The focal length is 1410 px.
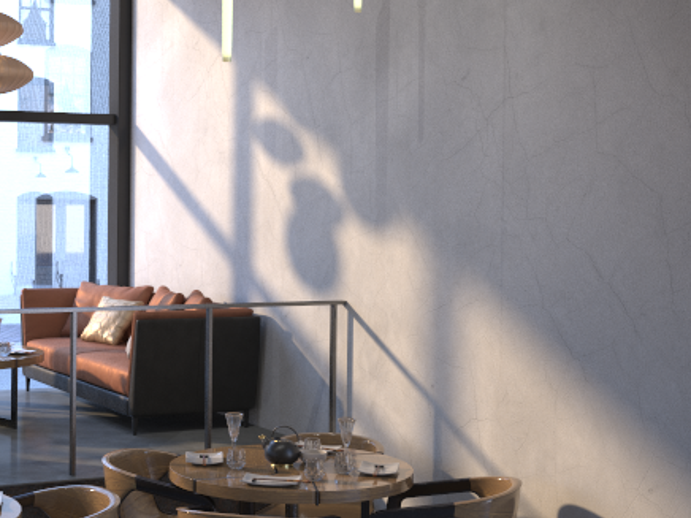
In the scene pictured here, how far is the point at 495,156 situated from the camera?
21.9 ft

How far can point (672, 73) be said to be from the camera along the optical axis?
5702 mm

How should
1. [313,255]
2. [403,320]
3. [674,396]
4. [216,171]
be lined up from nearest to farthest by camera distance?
1. [674,396]
2. [403,320]
3. [313,255]
4. [216,171]

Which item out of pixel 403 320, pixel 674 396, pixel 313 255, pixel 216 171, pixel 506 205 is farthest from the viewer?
pixel 216 171

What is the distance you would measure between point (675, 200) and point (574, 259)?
64 centimetres

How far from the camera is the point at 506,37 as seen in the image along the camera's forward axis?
659cm

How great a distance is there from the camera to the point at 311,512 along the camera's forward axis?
6911 mm

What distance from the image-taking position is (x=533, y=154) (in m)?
6.44

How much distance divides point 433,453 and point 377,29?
225 centimetres

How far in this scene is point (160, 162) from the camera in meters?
10.00

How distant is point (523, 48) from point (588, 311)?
1251 mm

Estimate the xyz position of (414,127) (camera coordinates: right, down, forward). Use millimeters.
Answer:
(348, -674, 7245)

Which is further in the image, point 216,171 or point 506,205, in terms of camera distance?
point 216,171

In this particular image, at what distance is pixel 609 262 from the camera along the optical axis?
6.03 metres

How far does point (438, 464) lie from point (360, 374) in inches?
32.2

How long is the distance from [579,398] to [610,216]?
808 mm

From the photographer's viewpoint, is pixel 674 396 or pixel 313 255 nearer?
pixel 674 396

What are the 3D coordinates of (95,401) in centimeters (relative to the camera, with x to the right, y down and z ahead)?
(-157, 90, 875)

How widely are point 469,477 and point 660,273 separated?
4.33 ft

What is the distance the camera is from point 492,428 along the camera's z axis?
22.1 ft

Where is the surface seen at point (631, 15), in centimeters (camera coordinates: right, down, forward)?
(117, -100, 589)

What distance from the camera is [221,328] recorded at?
8.45 m
